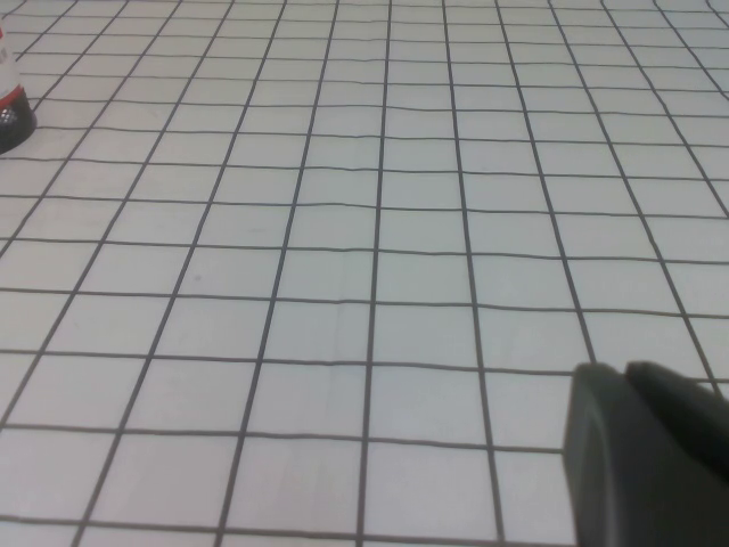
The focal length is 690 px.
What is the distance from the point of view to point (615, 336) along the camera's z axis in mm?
314

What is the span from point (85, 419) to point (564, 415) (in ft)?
0.633

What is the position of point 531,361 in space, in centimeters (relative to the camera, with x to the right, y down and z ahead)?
(7.7, 3.5, 30.3)

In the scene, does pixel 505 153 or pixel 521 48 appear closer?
pixel 505 153

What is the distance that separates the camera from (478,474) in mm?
259

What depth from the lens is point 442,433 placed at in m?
0.273

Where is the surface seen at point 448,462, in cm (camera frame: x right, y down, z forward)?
(3.5, 6.9, 26.4)

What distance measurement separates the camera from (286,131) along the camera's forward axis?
1.498 ft

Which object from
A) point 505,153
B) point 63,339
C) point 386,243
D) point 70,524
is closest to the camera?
point 70,524

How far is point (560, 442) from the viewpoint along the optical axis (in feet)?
0.885

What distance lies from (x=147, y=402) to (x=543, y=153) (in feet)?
0.931

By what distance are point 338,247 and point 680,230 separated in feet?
0.605

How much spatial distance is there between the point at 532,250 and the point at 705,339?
0.091 meters

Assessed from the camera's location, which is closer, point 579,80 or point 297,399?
point 297,399

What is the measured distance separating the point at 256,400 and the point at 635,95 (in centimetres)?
36.5

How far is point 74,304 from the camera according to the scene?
332 millimetres

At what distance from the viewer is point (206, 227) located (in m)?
0.377

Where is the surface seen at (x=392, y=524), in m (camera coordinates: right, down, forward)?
(0.013, 0.086, 0.244)

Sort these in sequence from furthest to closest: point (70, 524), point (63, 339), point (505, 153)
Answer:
1. point (505, 153)
2. point (63, 339)
3. point (70, 524)

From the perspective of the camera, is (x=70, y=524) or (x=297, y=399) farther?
(x=297, y=399)

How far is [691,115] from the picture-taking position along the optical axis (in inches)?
18.52

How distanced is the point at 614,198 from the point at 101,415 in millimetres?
295

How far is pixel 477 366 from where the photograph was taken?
0.985 ft
